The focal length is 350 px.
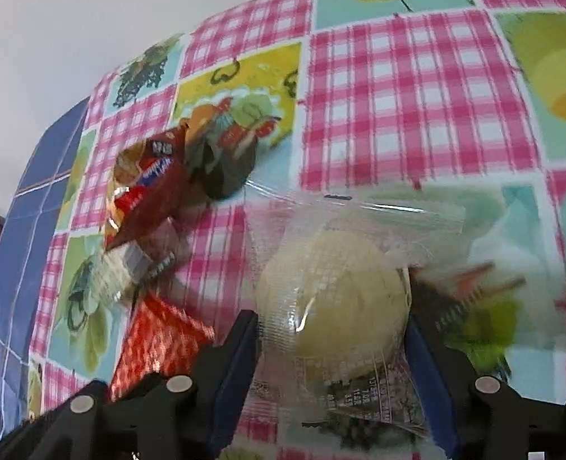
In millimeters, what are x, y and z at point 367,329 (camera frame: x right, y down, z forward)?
(29, 35, 115)

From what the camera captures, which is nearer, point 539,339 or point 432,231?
point 539,339

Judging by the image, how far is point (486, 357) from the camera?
0.110 metres

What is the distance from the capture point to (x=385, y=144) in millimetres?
163

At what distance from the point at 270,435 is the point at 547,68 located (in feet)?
0.772

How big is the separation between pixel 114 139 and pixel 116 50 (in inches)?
5.91

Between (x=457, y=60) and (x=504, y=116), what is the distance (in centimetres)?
4.6

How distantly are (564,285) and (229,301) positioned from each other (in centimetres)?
15.8

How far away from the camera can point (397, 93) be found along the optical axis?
169mm

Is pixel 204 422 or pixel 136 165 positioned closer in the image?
pixel 204 422

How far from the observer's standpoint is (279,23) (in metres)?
0.234

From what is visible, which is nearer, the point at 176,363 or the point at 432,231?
the point at 432,231

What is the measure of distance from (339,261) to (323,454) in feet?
0.280

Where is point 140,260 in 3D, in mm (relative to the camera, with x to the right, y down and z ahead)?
(-84, 17, 190)

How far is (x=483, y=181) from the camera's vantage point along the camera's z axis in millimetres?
134

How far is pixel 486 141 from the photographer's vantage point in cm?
13.8

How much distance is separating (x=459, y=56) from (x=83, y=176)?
0.347 metres

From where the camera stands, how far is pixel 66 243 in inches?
11.41

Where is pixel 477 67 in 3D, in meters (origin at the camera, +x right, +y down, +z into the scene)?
(0.103, -0.090, 0.151)

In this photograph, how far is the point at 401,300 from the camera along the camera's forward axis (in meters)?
0.117

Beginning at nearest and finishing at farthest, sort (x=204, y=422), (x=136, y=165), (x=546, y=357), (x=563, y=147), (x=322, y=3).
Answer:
(x=204, y=422), (x=546, y=357), (x=563, y=147), (x=136, y=165), (x=322, y=3)

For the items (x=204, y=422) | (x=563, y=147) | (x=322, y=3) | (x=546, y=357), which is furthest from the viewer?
(x=322, y=3)

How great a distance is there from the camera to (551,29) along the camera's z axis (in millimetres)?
134
